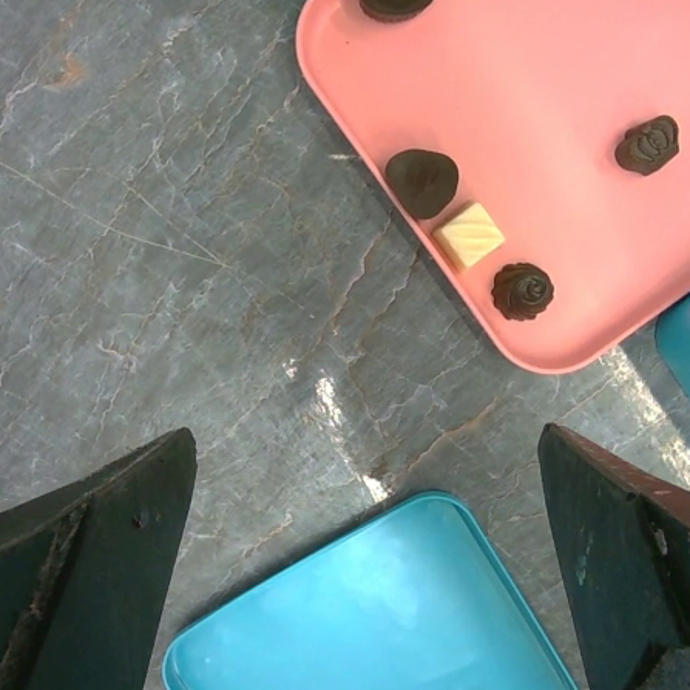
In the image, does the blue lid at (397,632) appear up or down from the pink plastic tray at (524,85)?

down

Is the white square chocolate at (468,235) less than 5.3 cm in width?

Yes.

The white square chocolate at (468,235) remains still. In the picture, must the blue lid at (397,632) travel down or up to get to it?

up

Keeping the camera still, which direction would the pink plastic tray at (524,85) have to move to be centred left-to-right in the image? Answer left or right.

left

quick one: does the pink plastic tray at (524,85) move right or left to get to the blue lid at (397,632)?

left

